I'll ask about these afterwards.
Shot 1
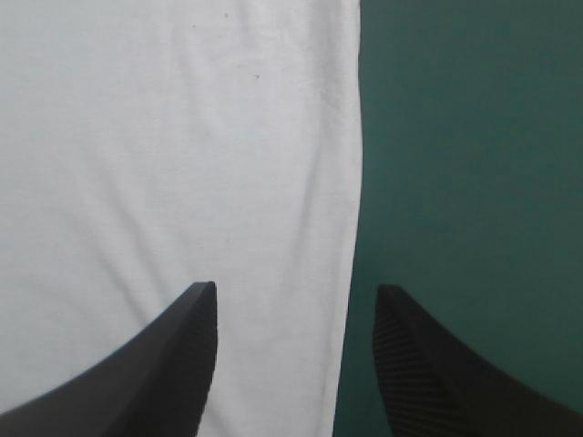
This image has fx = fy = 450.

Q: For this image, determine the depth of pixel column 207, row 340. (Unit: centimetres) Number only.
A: 10.9
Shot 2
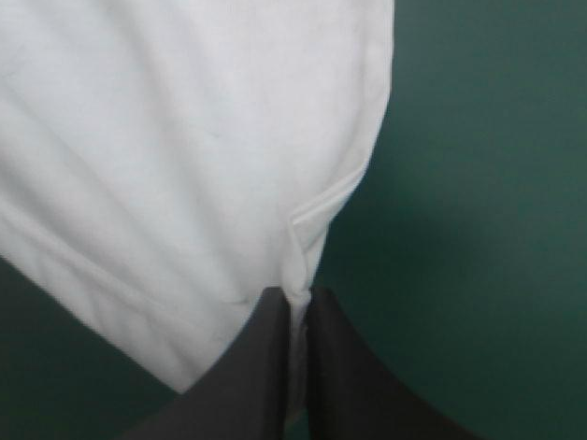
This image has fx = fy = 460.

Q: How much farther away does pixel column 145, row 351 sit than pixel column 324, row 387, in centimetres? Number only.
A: 10.5
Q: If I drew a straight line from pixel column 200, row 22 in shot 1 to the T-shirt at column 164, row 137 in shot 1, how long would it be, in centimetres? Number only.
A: 9.1
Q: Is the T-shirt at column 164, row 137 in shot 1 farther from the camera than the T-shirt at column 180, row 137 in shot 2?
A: yes
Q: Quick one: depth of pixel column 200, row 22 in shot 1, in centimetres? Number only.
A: 33.8
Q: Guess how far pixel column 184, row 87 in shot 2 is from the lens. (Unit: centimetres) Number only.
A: 16.6
